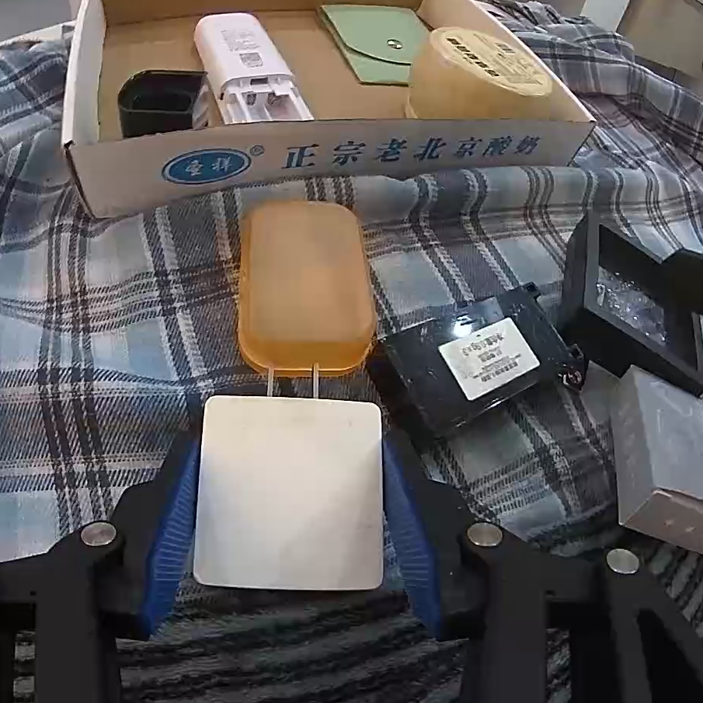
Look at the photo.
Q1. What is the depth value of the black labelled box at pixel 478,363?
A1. 13 cm

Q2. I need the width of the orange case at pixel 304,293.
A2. 4 cm

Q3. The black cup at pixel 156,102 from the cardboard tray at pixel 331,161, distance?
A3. 7 cm

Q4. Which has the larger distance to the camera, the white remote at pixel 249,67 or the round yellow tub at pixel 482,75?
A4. The white remote

